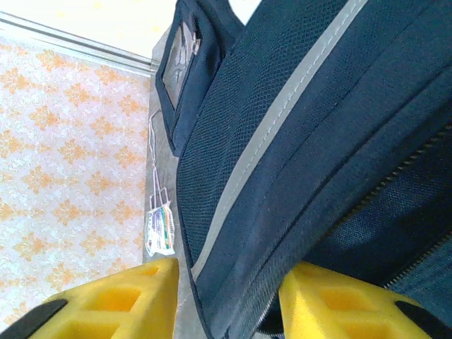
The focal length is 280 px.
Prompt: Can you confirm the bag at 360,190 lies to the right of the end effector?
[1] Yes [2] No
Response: 1

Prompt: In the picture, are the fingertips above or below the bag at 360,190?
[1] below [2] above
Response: 1

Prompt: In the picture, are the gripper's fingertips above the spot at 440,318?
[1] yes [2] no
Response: 1

